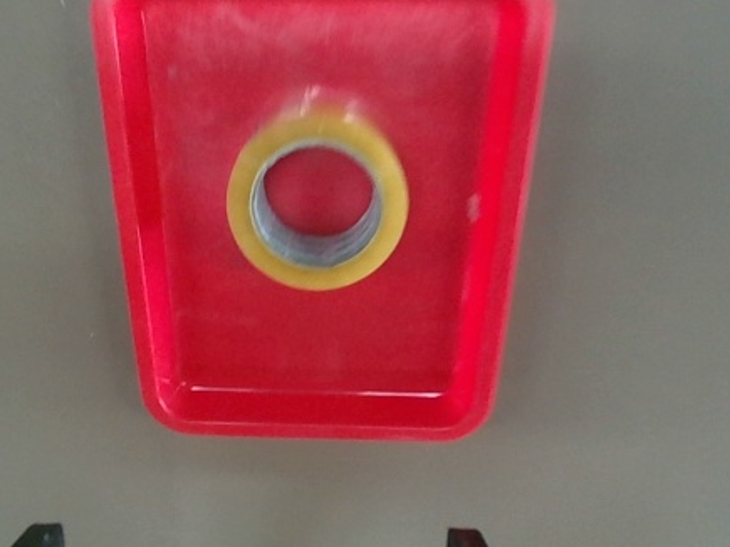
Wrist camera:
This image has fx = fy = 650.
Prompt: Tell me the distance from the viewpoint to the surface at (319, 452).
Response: Approximately 21.3 in

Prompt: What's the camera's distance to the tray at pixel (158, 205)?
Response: Approximately 17.6 in

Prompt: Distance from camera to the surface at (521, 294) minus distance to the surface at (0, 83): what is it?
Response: Approximately 3.0 in

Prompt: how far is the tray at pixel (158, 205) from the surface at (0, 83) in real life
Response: Approximately 5.0 in

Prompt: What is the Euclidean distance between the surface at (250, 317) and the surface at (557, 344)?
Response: Approximately 9.2 in

